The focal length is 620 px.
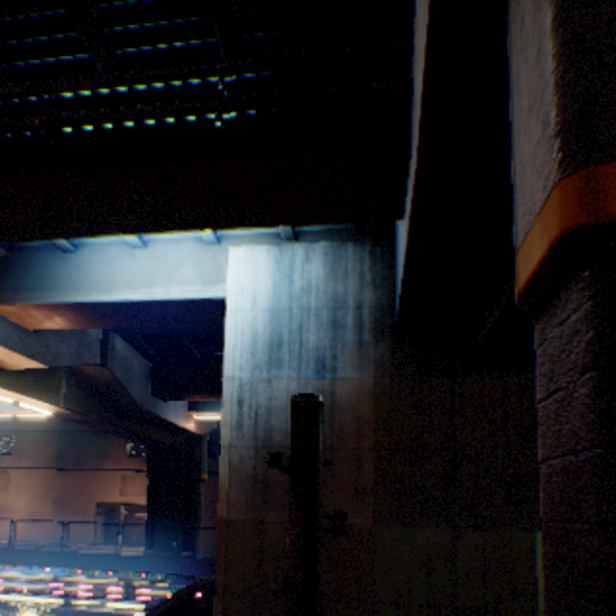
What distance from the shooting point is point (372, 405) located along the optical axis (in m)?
12.8

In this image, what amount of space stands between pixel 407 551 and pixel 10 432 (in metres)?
44.5

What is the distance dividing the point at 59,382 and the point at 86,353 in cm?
191

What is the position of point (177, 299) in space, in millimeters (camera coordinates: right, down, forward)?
(-3006, -146, 14065)

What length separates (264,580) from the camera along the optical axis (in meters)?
11.9

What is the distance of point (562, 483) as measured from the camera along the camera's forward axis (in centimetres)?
377

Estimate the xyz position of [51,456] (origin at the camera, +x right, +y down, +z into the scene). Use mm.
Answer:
(-20524, 11777, 46437)

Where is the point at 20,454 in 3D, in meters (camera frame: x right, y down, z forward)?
(-23.25, 11.73, 46.73)

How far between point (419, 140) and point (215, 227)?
4480 millimetres

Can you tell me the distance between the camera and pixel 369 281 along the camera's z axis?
13665 millimetres

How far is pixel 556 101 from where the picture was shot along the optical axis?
3.95m

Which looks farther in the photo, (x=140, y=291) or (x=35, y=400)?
(x=35, y=400)

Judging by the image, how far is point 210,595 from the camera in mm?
16336

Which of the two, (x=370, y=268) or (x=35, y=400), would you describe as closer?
(x=370, y=268)

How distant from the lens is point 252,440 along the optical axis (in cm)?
1280

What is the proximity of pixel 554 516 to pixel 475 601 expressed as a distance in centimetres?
881

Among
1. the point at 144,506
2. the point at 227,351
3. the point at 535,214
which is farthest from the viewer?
the point at 144,506

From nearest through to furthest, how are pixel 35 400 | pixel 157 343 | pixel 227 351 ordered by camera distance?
pixel 227 351, pixel 35 400, pixel 157 343

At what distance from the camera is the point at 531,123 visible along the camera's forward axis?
4.44m

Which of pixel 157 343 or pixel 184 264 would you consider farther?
pixel 157 343

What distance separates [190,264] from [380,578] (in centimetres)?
793

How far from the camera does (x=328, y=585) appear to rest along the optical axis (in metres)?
11.7

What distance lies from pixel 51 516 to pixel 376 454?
4108 cm
